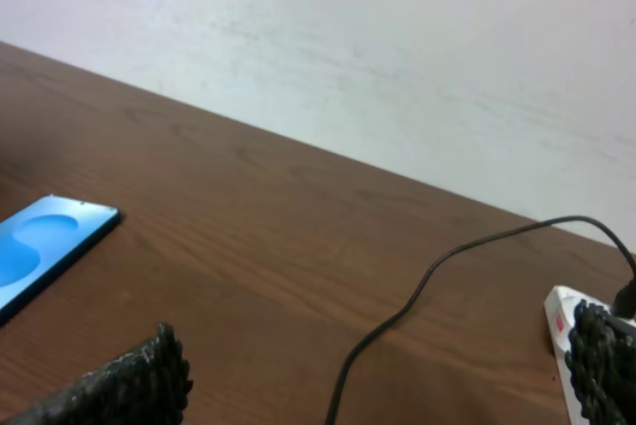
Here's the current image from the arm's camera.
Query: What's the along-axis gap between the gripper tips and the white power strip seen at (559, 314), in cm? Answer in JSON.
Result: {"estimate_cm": 20.8}
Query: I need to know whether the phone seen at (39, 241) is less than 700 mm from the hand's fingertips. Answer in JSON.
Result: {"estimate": true}
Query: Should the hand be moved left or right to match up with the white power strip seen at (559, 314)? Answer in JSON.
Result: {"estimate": "right"}
